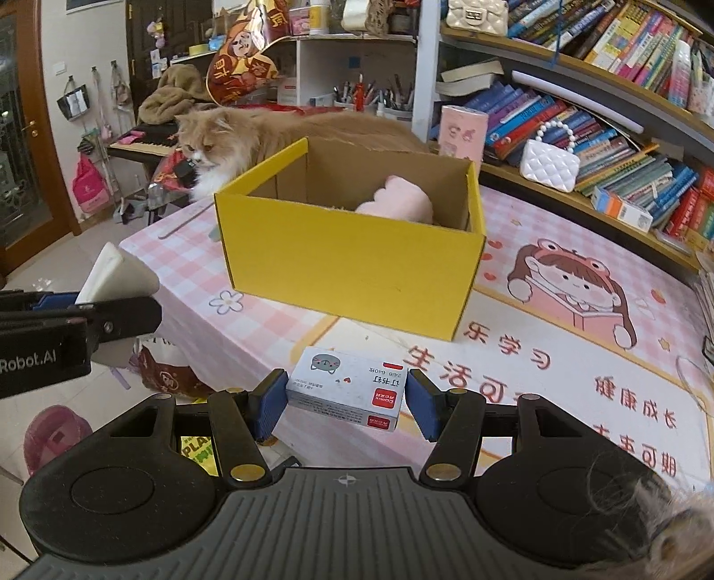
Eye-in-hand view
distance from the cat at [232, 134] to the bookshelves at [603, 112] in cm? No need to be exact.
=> about 73 centimetres
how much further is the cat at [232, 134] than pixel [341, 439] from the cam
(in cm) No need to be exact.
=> about 25 centimetres
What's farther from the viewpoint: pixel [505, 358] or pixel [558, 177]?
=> pixel [558, 177]
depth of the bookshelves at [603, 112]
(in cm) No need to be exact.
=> about 44 centimetres
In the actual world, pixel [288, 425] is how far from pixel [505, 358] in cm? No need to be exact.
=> about 23 centimetres
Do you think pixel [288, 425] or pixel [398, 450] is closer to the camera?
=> pixel [398, 450]
